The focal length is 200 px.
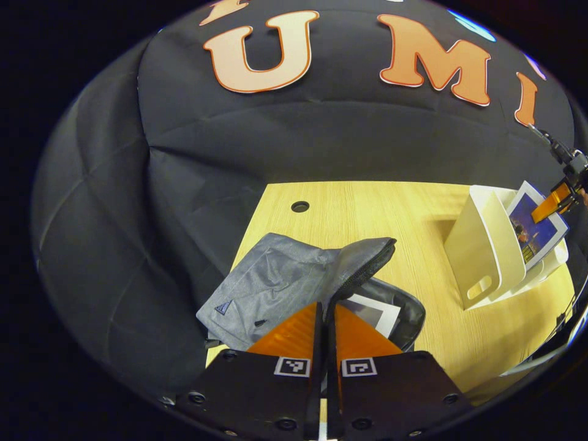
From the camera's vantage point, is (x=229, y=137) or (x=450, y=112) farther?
(x=229, y=137)

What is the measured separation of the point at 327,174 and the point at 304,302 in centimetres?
48.2

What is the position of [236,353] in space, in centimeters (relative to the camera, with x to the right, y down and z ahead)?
(-2.9, 6.7, 6.7)

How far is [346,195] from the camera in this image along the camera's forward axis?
2.053 ft

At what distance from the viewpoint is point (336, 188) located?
0.660m

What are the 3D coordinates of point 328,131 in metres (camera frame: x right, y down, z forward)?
(0.094, -0.301, 0.520)

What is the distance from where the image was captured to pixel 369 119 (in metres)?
0.463

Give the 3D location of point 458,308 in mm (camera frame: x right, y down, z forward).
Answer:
(358, 225, 278)

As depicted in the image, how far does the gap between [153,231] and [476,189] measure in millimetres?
1091

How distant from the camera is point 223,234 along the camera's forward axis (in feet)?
2.788

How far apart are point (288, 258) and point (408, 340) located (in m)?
0.313

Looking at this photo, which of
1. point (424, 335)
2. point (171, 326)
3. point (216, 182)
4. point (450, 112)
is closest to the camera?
point (424, 335)

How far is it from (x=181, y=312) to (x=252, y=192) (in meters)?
0.600

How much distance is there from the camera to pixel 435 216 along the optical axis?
1.604 feet

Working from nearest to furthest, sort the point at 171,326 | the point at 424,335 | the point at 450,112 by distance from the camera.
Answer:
the point at 424,335
the point at 450,112
the point at 171,326

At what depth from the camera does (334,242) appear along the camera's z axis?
49.7 cm

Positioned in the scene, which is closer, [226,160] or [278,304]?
[278,304]

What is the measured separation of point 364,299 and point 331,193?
41.5 centimetres

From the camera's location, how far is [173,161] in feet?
2.141

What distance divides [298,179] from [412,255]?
18.49 inches

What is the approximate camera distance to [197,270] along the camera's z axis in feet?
2.797

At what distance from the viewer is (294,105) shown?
465 millimetres

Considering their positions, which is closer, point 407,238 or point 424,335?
point 424,335
